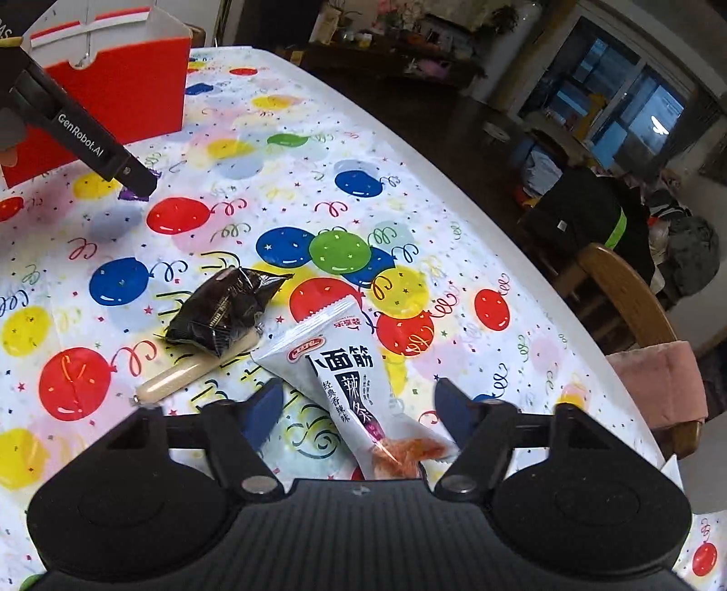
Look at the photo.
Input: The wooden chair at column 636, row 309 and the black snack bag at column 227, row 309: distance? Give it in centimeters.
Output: 63.7
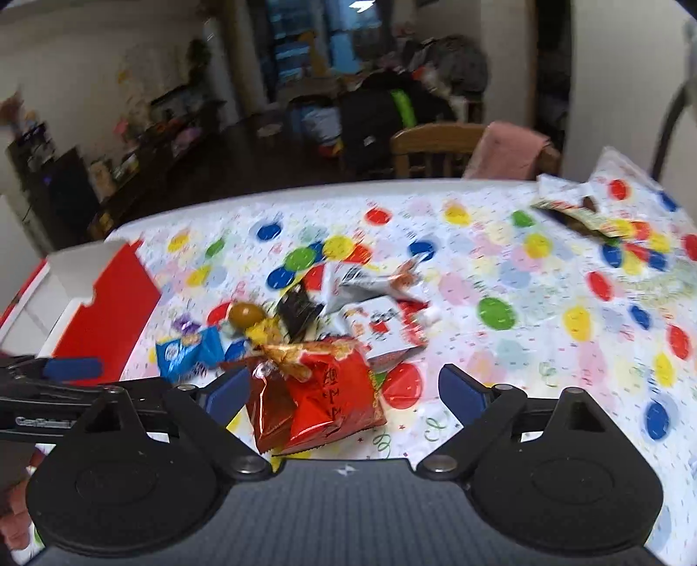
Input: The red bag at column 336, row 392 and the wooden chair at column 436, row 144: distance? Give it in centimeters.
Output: 73.6
